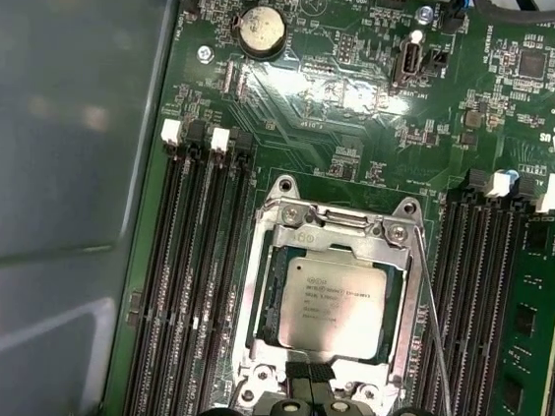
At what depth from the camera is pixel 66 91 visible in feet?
0.364

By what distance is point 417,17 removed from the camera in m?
0.176

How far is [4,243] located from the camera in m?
0.097

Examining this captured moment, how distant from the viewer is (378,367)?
16.2 cm

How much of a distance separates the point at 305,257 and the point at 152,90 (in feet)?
0.323

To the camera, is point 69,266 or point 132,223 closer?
point 69,266

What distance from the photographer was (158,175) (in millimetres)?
173

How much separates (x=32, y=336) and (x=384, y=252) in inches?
5.15

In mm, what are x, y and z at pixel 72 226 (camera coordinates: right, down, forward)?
(-67, 6, 127)

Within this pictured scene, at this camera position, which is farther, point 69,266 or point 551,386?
point 551,386

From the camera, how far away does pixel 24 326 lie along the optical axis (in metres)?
0.112

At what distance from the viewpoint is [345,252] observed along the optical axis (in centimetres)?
16.6

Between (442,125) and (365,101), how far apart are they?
3.6 cm

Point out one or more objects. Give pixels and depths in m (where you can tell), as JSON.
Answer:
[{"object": "cpu cover", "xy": [402, 307], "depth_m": 0.169}, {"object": "thin wire locking lever", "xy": [437, 340]}]

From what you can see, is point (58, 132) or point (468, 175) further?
point (468, 175)

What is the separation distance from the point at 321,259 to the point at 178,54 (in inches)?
4.41

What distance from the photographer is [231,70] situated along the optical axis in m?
0.176

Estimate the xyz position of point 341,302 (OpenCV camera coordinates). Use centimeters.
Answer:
(2.7, 4.0, 16.4)
